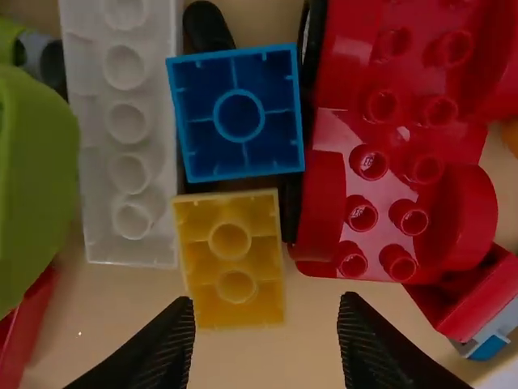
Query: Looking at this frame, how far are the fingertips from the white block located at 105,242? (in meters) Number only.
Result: 0.062
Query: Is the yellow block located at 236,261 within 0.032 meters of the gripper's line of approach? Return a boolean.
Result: True
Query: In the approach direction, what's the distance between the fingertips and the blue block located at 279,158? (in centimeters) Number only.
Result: 1.5
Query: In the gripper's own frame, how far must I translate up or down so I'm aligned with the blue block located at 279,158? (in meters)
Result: up 0.043
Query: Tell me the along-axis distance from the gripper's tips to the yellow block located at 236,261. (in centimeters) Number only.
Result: 1.0
